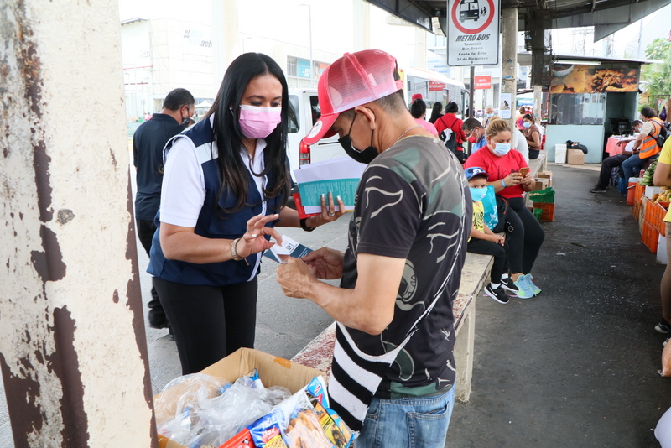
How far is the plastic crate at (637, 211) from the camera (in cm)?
825.8
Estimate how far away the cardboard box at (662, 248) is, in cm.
591.4
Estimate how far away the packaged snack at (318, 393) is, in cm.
137.0
